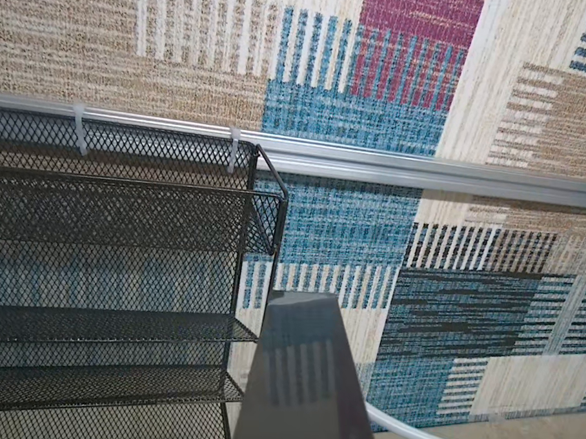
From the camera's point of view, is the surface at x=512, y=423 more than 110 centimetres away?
No.
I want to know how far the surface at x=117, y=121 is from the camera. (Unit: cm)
35.7 centimetres.
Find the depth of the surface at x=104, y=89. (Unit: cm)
37.4 centimetres.
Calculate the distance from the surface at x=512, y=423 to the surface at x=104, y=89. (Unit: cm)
73.4 centimetres.
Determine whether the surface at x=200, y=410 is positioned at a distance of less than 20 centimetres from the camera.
No.
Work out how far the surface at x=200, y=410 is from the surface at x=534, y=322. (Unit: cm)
51.9 centimetres.
